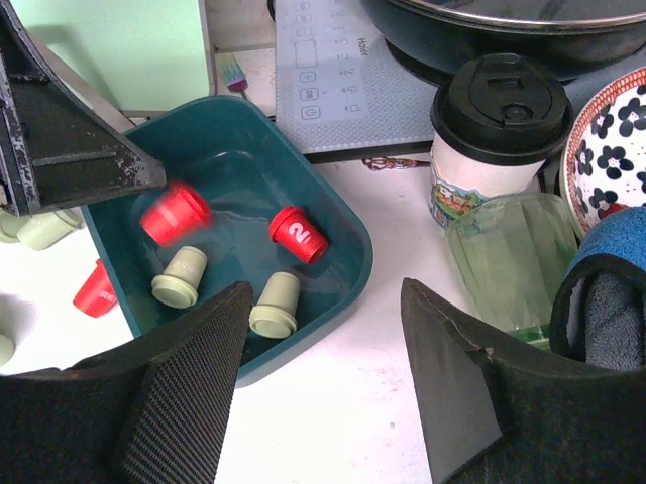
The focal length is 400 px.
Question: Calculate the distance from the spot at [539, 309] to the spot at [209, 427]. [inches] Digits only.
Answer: 8.2

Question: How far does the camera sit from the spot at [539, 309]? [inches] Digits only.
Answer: 9.3

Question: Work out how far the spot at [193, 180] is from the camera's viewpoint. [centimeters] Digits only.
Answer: 38.6

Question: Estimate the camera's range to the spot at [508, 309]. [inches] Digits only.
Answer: 9.7

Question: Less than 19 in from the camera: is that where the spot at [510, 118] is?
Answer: yes

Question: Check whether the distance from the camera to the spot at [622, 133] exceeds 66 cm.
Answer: no

